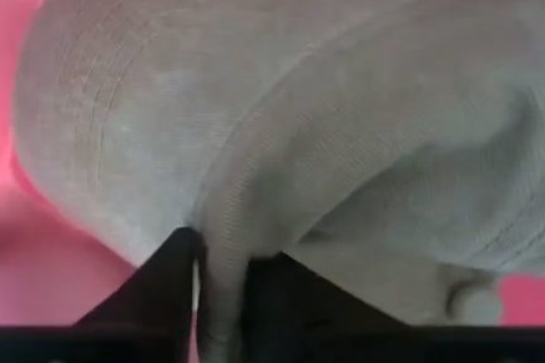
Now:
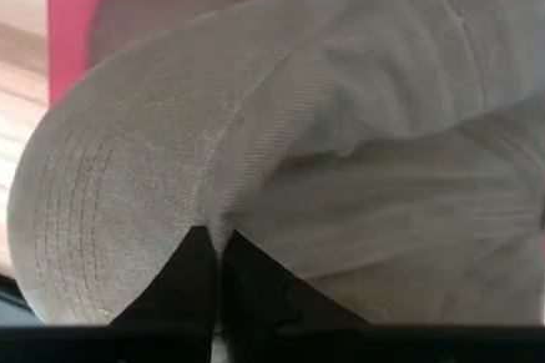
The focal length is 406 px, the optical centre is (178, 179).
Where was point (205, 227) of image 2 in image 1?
on the gripper
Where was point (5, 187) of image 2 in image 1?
out of view
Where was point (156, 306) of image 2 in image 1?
on the gripper
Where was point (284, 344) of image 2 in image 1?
on the gripper
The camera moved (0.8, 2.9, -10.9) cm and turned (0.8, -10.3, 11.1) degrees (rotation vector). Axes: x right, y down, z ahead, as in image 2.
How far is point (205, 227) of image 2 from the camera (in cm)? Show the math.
In image 1: it moves with the camera, so can't triangulate
Depth by eye ≈ 10.2 cm
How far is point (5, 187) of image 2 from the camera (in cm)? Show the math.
In image 1: out of view, so can't triangulate
Depth by eye ≈ 36.4 cm
